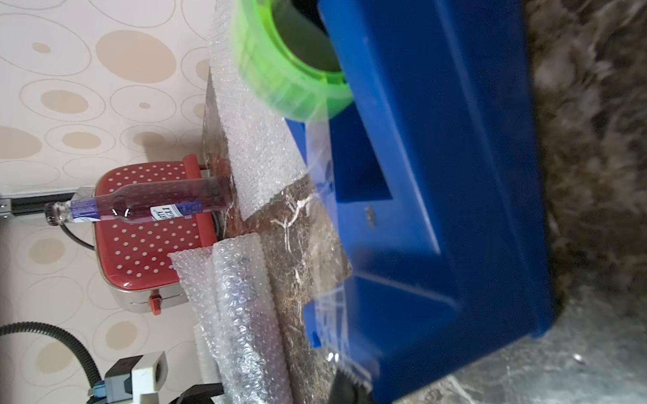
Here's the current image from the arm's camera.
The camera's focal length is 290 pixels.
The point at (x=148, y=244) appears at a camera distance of 56.7 cm.
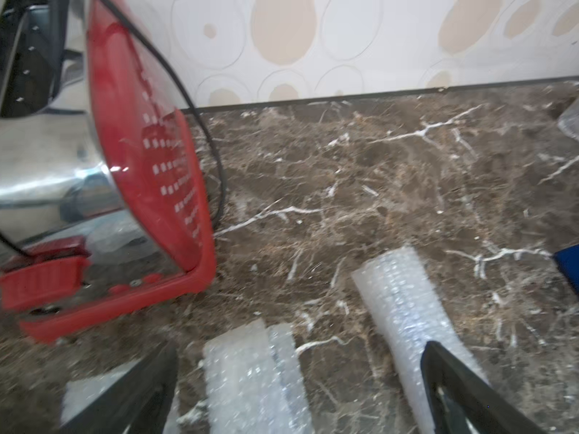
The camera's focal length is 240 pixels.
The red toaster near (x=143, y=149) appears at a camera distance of 16.8 cm.
